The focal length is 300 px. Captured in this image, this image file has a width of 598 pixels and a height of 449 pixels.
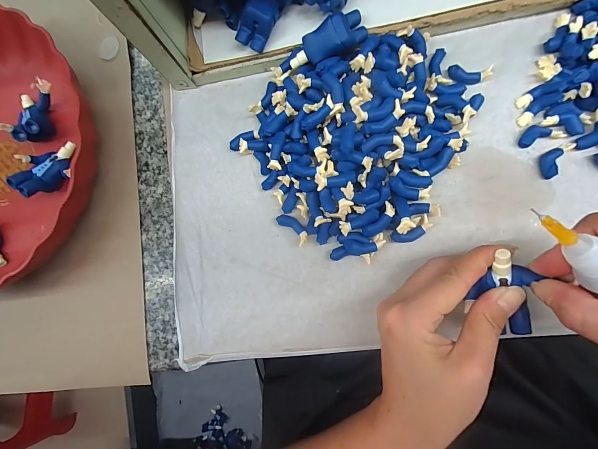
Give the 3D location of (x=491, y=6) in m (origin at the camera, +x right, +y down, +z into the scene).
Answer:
(0.136, -0.155, 0.225)

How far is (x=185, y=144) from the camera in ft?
0.83

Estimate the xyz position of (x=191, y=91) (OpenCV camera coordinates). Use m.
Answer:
(-0.095, -0.116, 0.263)

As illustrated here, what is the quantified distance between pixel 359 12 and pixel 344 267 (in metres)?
0.19

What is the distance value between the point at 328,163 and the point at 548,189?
0.16 meters

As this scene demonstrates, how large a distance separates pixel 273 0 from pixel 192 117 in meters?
0.11

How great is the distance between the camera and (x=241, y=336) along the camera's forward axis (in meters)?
0.24

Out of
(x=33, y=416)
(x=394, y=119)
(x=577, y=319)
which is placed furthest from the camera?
(x=33, y=416)

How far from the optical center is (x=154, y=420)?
0.92 metres

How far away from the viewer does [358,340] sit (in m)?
0.23

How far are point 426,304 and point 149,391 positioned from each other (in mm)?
1024

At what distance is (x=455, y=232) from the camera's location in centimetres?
22.9

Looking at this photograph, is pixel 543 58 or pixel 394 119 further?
pixel 543 58

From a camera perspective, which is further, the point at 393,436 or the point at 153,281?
the point at 153,281

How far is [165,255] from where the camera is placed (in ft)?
0.81

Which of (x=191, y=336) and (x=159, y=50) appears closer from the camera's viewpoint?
(x=159, y=50)

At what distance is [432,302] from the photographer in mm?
170

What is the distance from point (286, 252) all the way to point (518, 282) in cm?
14.7

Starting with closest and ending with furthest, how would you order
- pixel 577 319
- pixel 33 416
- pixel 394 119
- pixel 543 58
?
pixel 577 319 < pixel 394 119 < pixel 543 58 < pixel 33 416

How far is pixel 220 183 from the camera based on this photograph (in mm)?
250

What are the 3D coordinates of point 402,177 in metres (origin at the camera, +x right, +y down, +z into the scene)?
(0.072, -0.034, 0.220)

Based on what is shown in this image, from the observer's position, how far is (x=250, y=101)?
254mm

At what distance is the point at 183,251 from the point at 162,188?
59mm
